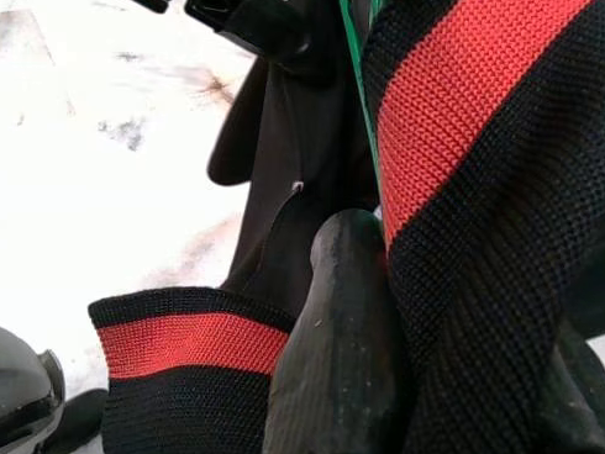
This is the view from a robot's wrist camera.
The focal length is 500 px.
> What is the distance between point x=245, y=386 and point x=385, y=368, measured point to point?
A. 0.8 cm B. 1.5 cm C. 2.7 cm D. 4.9 cm
D
> Quick one: depth of point x=240, y=411?
A. 9.6 cm B. 6.6 cm C. 14.0 cm
A
> Is it the case that point x=90, y=429 lies farther from the camera than point x=64, y=160?
A. Yes B. No
B
> Please tell me the depth of point x=3, y=263 as seen from the camera.
A. 323.8 cm B. 624.1 cm C. 87.2 cm D. 168.0 cm
C
> If you measured straight from point x=110, y=369 to point x=3, y=263 with a ruler, what would you get?
A. 89.2 cm B. 45.0 cm
A
